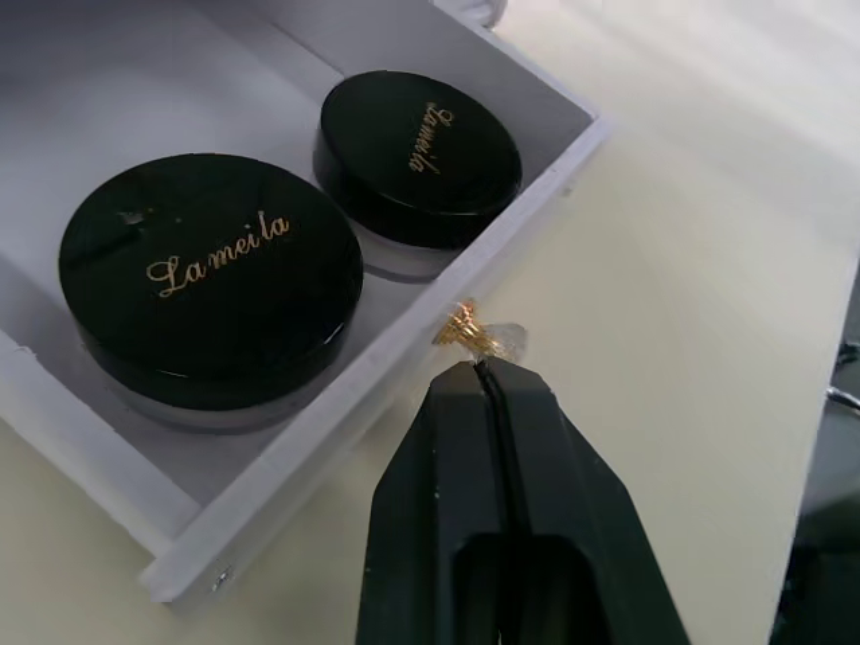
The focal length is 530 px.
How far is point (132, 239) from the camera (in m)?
0.095
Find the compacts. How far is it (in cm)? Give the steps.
Position in the image: (212, 276)
Edges: (61, 282), (362, 282)
Size in pixels = 362 - 61 = 301 px
Actual size: about 5.3 cm
Distance = focal length * actual size / size in pixels = 530 * 5.3 / 301 = 9.3 cm
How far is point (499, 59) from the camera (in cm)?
14.7
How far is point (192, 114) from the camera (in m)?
0.152
